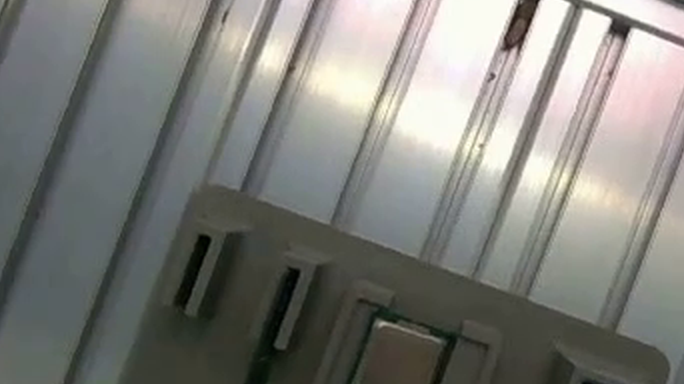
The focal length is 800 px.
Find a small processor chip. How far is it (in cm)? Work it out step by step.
Location: (399, 365)
Edges: (362, 353), (434, 377)
Apparent size = √((434 - 362)² + (377 - 353)²) = 76 px
Physical size ≈ 3.0 cm
Depth = focal length · physical size / apparent size = 800 · 3.0 / 76 = 31.6 cm
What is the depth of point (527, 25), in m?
0.337
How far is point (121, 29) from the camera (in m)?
0.329
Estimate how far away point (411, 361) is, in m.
0.314
